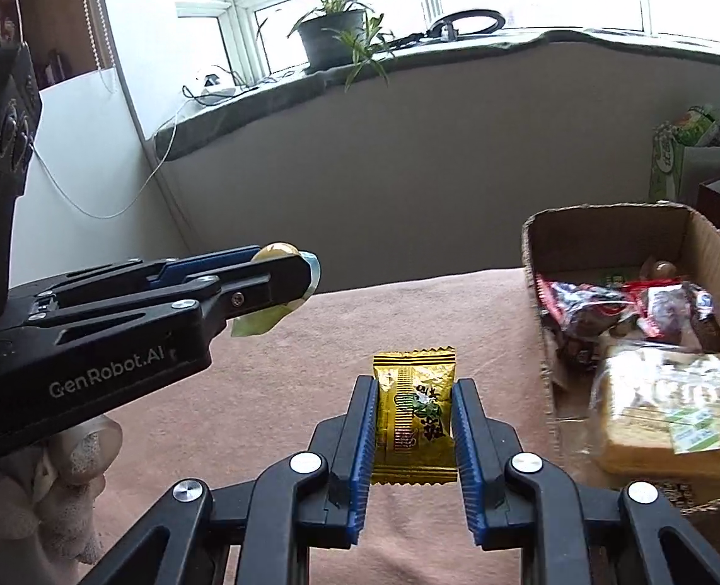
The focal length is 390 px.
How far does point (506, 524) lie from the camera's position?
6.3 cm

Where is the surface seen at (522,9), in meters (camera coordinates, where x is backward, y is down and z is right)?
(-1.050, -1.040, 0.552)

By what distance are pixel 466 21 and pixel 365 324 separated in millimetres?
1110

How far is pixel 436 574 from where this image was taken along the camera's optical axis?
16.1 centimetres

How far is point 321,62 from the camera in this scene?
66.9 cm

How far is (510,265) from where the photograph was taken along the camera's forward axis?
824 millimetres

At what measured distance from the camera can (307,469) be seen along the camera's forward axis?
80 millimetres

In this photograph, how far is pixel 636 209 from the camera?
0.266 meters

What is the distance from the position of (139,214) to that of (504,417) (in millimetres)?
809

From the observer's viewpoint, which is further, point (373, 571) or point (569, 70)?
point (569, 70)

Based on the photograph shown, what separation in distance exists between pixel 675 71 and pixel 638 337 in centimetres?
71.9

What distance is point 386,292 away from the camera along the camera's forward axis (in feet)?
1.212

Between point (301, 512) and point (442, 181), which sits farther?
point (442, 181)

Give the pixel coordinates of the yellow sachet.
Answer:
(415, 416)

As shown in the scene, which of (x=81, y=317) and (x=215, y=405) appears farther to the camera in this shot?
(x=215, y=405)

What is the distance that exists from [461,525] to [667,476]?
114 mm

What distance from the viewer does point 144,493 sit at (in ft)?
0.808

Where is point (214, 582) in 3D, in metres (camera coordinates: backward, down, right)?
(-0.060, 0.059, -0.032)
